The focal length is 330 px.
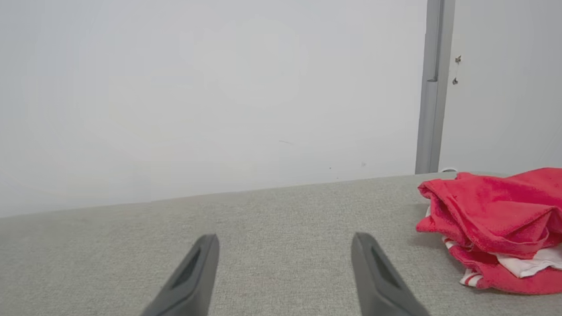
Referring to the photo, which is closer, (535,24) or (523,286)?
(523,286)

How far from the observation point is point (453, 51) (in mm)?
668

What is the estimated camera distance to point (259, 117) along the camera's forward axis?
616mm

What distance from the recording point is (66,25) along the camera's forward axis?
537 mm

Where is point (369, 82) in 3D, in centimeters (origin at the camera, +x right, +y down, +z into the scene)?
(15.8, -13.3, 60.2)

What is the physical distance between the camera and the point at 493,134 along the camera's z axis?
738mm

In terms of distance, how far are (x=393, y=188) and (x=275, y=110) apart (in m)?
0.27

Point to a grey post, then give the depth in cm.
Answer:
(433, 61), 64.3 cm

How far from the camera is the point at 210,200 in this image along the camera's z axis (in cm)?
45.8

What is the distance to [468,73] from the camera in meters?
0.69

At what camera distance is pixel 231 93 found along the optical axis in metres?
0.60

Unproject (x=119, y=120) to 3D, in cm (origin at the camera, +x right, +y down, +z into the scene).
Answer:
(-29.9, -7.0, 60.5)

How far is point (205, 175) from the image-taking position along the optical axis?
2.141 feet

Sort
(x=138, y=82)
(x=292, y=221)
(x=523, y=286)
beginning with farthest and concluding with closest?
(x=138, y=82)
(x=292, y=221)
(x=523, y=286)

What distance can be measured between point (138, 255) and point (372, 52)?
1.591 ft

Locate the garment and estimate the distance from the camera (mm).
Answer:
(551,223), 270 mm

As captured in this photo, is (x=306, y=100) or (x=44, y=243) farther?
(x=306, y=100)

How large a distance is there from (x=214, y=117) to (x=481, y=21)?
542 mm

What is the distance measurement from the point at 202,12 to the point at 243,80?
122mm
